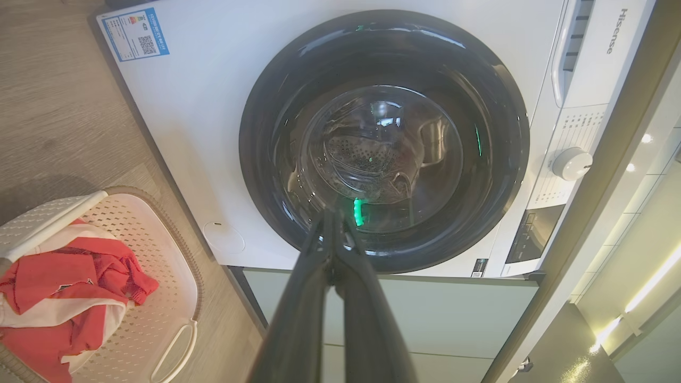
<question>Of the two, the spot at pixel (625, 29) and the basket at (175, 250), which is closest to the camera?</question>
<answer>The spot at pixel (625, 29)</answer>
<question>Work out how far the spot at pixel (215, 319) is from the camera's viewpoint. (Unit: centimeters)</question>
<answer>76.3cm</answer>
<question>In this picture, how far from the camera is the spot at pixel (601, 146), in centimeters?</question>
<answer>39.7cm</answer>
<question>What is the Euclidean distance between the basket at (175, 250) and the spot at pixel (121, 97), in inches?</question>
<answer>12.3in</answer>
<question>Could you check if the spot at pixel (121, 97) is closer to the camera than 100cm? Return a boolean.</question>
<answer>True</answer>
